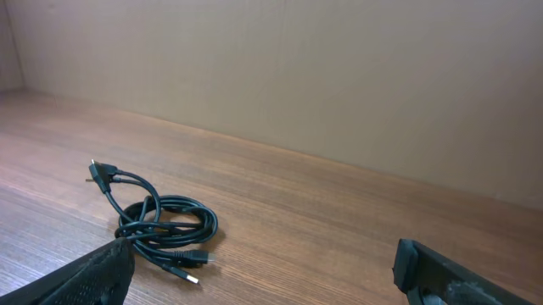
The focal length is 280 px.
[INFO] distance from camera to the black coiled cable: 29.9 centimeters
